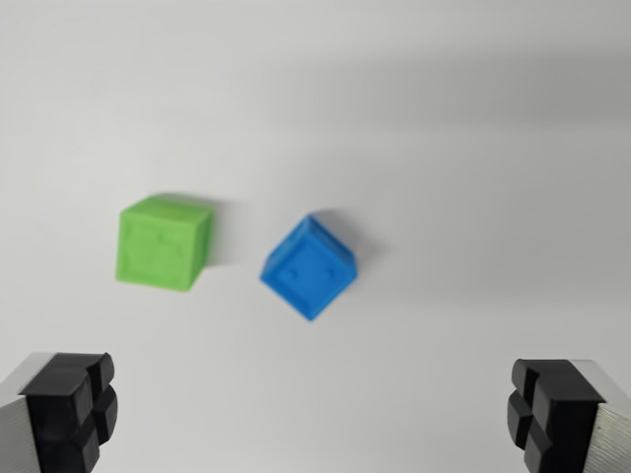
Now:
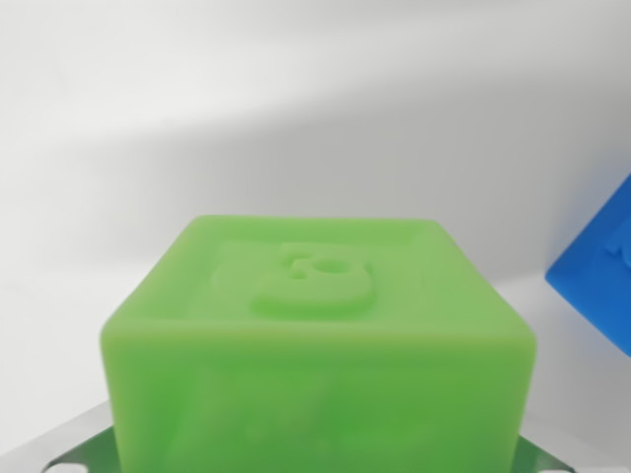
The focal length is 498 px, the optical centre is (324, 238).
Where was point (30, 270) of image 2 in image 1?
[50, 222]
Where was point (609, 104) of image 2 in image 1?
[291, 193]
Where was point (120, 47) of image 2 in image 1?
[103, 141]
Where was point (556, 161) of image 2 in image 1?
[271, 211]
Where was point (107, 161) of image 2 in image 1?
[91, 182]
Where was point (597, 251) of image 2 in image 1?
[278, 248]
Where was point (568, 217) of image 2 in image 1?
[276, 234]
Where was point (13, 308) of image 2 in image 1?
[39, 237]
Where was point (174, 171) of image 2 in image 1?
[117, 191]
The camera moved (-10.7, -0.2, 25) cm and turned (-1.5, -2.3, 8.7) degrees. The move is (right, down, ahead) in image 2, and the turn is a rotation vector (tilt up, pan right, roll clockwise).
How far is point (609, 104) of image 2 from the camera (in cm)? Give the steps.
In image 1: (291, 193)
Lens distortion: small
Without the rotation = (291, 193) rotated by (1.5, 2.3, -8.7) degrees = (303, 184)
Shift in x = 303 - 609 = -306 px
Pixels from centre = 303 - 324 = -21 px
Depth = (focal length * move right - pixels from centre * move ahead) / shift = (498 * (-10.7) - (-21) * 25) / (-306) = (-5328.6 - (-525)) / (-306) = -4803.6 / (-306) = 15.7 cm
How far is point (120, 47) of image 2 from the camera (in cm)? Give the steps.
In image 1: (103, 141)
Lens distortion: small
Without the rotation = (103, 141) rotated by (1.5, 2.3, -8.7) degrees = (113, 162)
Shift in y = 162 - 47 = 115 px
Pixels from centre = 162 - 238 = -76 px
Depth = (focal length * move down - pixels from centre * move ahead) / shift = (498 * (-0.2) - (-76) * 25) / 115 = (-99.6 - (-1900)) / 115 = 1800.4 / 115 = 15.7 cm
